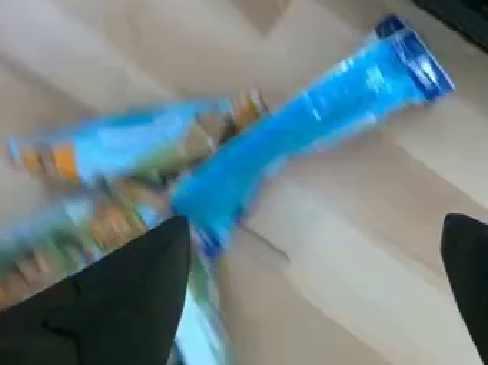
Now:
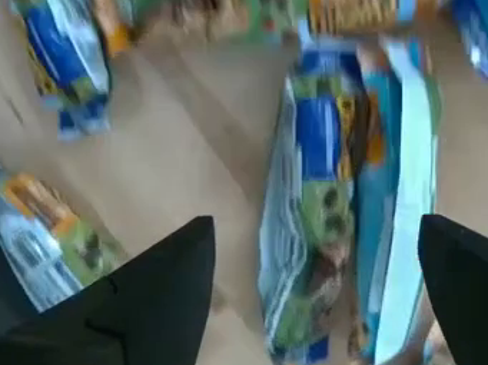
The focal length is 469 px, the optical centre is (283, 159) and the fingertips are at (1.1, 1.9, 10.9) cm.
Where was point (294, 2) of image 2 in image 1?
[85, 238]
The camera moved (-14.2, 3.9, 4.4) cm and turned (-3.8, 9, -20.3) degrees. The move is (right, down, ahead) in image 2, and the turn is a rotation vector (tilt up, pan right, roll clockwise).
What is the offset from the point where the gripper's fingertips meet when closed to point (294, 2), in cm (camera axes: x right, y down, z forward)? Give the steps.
Same point in image 1: (85, 238)
Lens distortion: small
Corrected for the turn = (85, 238) rotated by (3.8, -9, 20.3) degrees = (-18, 119)
Shift in x = -18 - 294 = -312 px
Pixels from centre = -18 - 283 = -301 px
Depth = (focal length * move right - pixels from centre * move ahead) / shift = (469 * (-14.2) - (-301) * 4.4) / (-312) = (-6659.8 - (-1324.4)) / (-312) = -5335.4 / (-312) = 17.1 cm
Right of the camera = (x - centre x) * depth / focal length = (294 - 283) * 17.1 / 469 = 0.4 cm
Down from the camera = (y - centre y) * depth / focal length = (2 - 159) * 17.1 / 469 = -5.7 cm
From the fingertips = (right, down, depth) - fingertips = (0.4, -5.7, 17.1) - (1.1, 1.9, 10.9) = (-0.7, -7.6, 6.2) cm
If I closed now, would that point be between the fingertips? no
